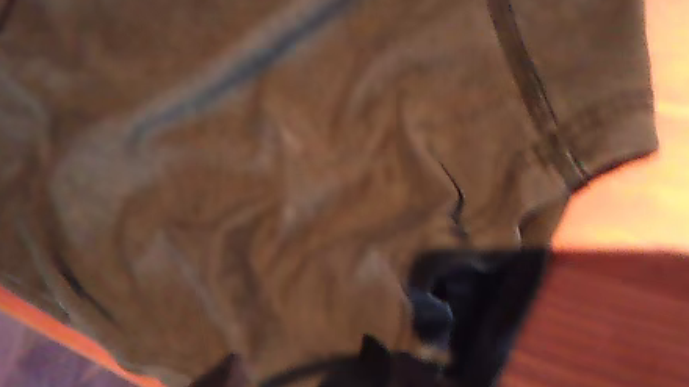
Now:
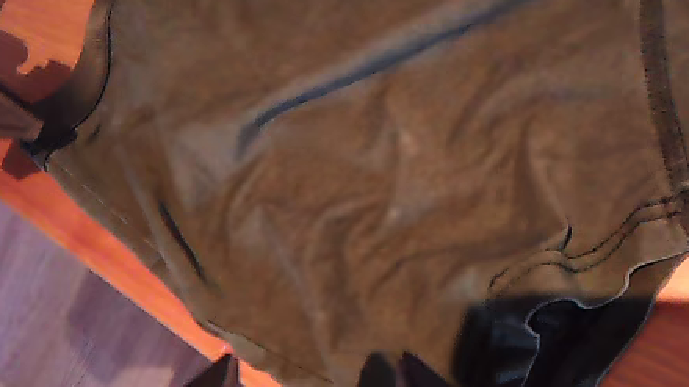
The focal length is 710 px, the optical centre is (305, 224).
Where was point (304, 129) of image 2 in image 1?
[188, 146]
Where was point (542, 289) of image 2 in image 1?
[443, 258]
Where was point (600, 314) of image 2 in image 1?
[504, 272]
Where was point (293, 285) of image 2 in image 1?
[207, 306]
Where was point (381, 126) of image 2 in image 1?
[261, 129]
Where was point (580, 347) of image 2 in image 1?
[488, 306]
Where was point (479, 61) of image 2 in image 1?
[342, 47]
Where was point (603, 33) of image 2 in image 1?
out of view
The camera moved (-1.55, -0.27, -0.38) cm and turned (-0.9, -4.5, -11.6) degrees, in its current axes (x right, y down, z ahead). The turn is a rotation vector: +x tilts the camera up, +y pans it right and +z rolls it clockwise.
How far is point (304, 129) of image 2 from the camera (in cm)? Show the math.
In image 1: (188, 146)
Lens distortion: small
Without the rotation = (188, 146) rotated by (0.9, 4.5, 11.6) degrees = (263, 119)
Parallax in x = 263 - 304 = -41 px
Pixels from centre = 263 - 305 = -42 px
Depth = (focal length * move right - pixels from centre * move ahead) / parallax = (710 * (-1.55) - (-42) * (-0.38)) / (-41) = (-1100.5 - 15.96) / (-41) = -1116.46 / (-41) = 27.2 cm
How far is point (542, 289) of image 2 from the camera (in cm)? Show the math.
In image 1: (443, 258)
Lens distortion: small
Without the rotation = (443, 258) rotated by (0.9, 4.5, 11.6) degrees = (493, 281)
Parallax in x = 493 - 542 = -49 px
Pixels from centre = 493 - 305 = 188 px
Depth = (focal length * move right - pixels from centre * move ahead) / parallax = (710 * (-1.55) - 188 * (-0.38)) / (-49) = (-1100.5 - (-71.44)) / (-49) = -1029.06 / (-49) = 21.0 cm
